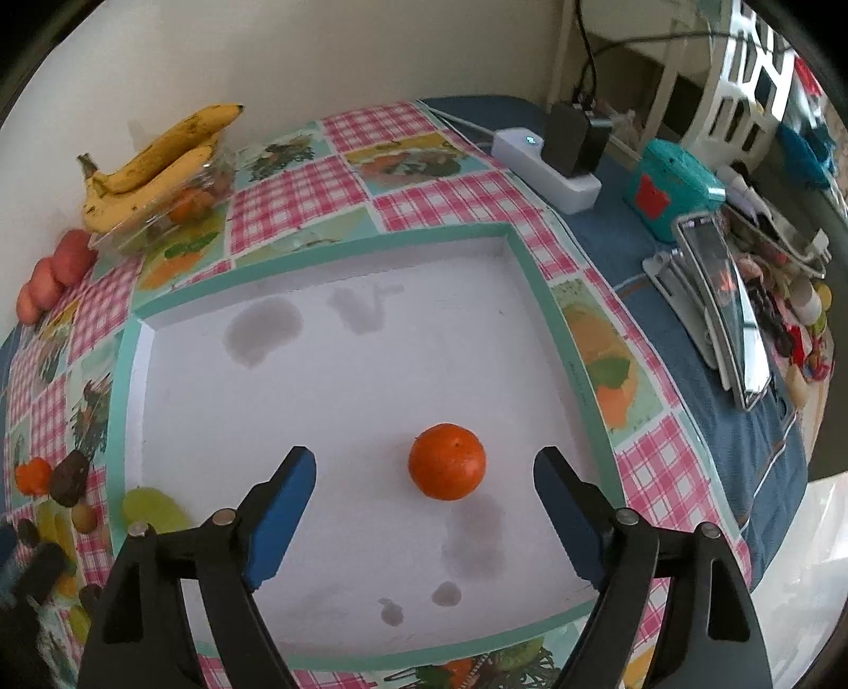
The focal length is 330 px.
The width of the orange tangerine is 3.6 centimetres.
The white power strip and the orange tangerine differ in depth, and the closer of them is the orange tangerine.
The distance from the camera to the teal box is 19.7 centimetres.
